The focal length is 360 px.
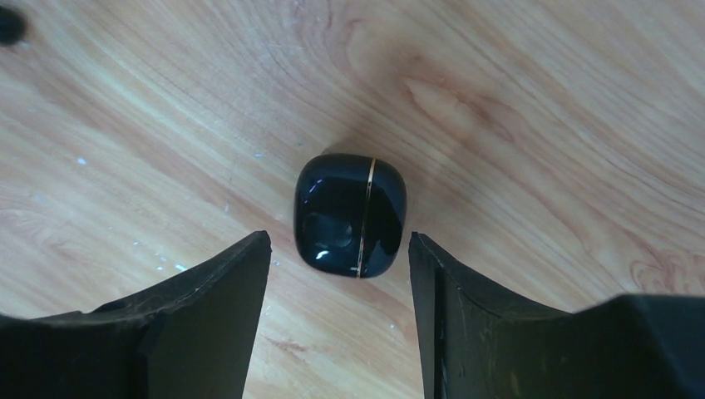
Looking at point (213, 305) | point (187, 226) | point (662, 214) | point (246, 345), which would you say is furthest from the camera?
point (187, 226)

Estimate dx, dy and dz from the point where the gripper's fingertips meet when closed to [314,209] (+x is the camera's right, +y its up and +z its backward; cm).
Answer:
(-0.7, 1.4, 1.4)

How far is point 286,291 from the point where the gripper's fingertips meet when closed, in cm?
5.6

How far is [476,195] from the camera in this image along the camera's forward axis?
0.487 ft

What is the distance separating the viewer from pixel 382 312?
0.184 m

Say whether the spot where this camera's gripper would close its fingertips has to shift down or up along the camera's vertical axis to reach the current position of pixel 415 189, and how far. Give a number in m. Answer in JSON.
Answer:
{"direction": "up", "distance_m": 0.021}

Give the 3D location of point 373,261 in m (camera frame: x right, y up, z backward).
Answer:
(0.010, -0.025, -0.140)

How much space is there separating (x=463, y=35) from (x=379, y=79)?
32 millimetres

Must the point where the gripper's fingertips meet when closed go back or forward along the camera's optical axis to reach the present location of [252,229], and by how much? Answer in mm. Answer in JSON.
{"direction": "forward", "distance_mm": 23}

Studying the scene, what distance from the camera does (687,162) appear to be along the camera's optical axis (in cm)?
13.1

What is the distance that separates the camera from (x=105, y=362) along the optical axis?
0.053 meters

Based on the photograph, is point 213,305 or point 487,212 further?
point 487,212

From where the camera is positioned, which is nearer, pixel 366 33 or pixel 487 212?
pixel 366 33

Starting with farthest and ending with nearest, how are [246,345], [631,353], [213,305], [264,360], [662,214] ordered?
[264,360] → [662,214] → [246,345] → [213,305] → [631,353]

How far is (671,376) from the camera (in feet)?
0.100

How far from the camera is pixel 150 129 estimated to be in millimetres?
156

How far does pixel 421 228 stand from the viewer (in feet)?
0.521

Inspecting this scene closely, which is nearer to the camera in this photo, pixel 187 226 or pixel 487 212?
pixel 487 212

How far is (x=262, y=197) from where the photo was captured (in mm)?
163

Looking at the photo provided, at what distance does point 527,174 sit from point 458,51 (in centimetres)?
5.6

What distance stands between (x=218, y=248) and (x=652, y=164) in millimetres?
191

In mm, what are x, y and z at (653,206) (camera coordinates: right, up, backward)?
(121, -4, -140)

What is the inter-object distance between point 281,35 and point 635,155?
13.9cm

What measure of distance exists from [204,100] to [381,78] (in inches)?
2.87

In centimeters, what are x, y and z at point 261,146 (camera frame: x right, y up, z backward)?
(-3.7, 2.2, -15.2)

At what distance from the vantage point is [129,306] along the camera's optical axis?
0.073 metres

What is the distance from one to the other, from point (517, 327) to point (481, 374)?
2.1cm
